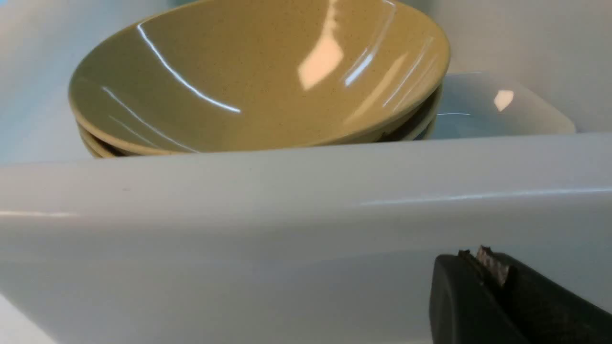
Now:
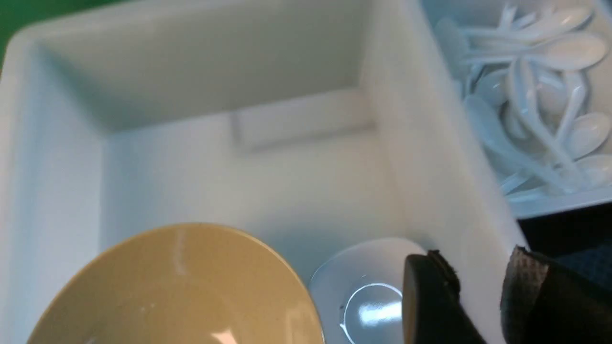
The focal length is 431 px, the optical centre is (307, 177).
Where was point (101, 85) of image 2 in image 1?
out of view
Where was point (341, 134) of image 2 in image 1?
hidden
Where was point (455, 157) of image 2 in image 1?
out of view
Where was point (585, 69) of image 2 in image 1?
out of view
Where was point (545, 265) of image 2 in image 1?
on the gripper
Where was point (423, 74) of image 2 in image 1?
out of view
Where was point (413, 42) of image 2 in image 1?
out of view
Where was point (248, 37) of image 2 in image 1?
out of view
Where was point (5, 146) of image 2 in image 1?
out of view
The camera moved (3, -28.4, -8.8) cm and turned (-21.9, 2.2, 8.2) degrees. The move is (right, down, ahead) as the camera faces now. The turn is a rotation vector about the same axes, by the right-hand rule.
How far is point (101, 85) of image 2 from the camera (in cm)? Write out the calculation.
Match in image 1: out of view, so can't triangulate
Depth: about 47.4 cm
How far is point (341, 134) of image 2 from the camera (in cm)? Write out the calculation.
Match in image 1: hidden, so can't triangulate
Depth: about 53.0 cm
